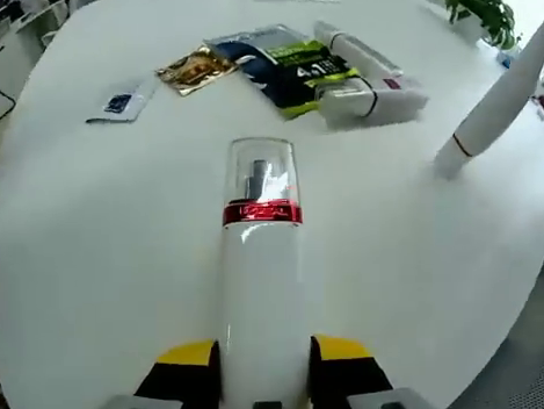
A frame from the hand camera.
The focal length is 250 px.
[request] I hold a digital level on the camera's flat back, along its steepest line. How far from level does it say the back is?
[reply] 26°
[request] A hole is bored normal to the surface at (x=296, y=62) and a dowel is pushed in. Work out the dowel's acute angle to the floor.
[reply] 87°
